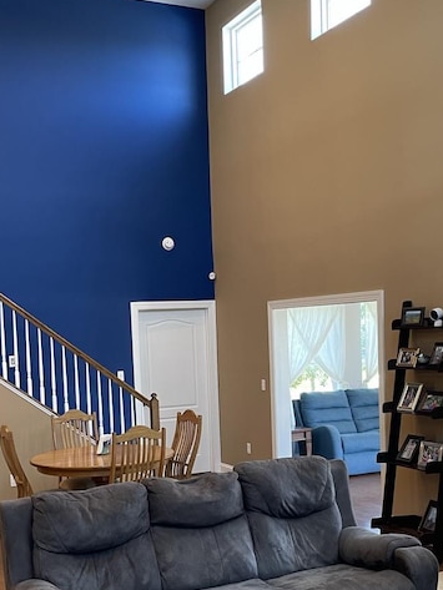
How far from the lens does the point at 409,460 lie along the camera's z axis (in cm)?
599

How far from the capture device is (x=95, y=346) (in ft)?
29.0

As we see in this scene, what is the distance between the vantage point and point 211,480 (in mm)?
4259

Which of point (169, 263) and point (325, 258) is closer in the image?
point (325, 258)

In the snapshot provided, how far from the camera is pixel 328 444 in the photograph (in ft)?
28.5

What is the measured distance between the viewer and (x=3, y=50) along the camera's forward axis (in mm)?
8622

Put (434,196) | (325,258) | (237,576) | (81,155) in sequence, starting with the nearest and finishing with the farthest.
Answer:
(237,576)
(434,196)
(325,258)
(81,155)

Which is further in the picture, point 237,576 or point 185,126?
point 185,126

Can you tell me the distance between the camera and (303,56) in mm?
7786

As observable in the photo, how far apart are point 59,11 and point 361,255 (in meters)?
4.47

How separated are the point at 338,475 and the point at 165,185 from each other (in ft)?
18.0

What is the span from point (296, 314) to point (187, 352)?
5.82 ft

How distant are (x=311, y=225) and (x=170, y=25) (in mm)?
3379

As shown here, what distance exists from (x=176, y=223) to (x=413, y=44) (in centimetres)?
377

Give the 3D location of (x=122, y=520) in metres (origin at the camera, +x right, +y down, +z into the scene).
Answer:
(-0.50, 1.14, 3.89)

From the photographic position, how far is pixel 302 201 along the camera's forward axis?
784 cm

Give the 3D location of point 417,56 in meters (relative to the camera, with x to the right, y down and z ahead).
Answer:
(1.52, -1.83, 6.37)

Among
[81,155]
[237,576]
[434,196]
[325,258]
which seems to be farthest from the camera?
[81,155]

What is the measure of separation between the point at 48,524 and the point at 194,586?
83cm

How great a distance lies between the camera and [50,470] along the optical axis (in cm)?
594

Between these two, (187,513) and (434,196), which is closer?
(187,513)

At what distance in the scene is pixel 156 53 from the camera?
9423 millimetres

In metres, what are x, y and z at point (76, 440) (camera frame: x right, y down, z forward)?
(-1.37, 1.38, 7.35)
